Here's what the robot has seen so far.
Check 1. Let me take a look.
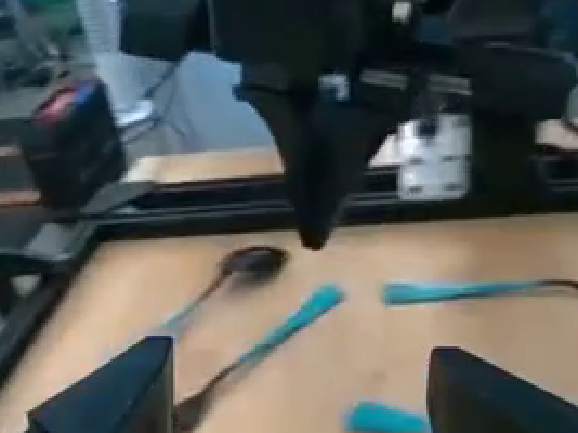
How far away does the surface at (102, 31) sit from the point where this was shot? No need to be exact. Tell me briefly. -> About 3069 millimeters.
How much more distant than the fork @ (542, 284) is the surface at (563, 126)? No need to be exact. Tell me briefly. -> 169 millimeters behind.
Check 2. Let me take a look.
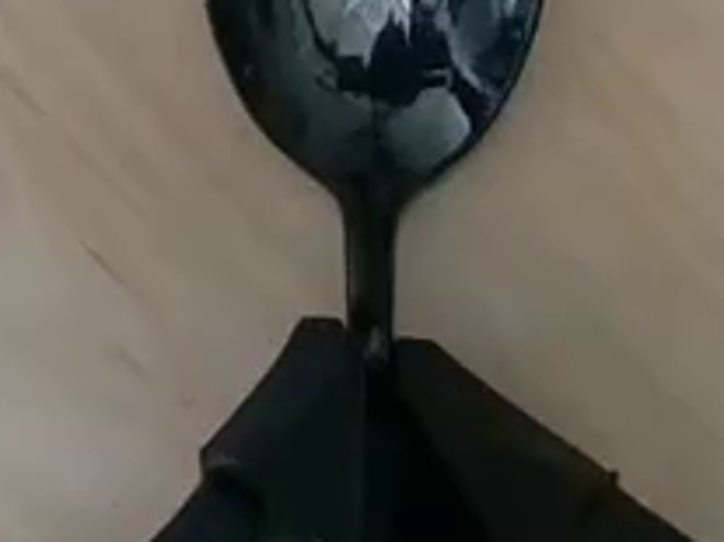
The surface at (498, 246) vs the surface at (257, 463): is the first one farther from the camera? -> yes
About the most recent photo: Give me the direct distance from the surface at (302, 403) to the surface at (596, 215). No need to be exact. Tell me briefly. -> Best guess: 37 millimeters.
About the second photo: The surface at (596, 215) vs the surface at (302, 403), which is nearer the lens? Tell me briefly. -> The surface at (302, 403), I think.
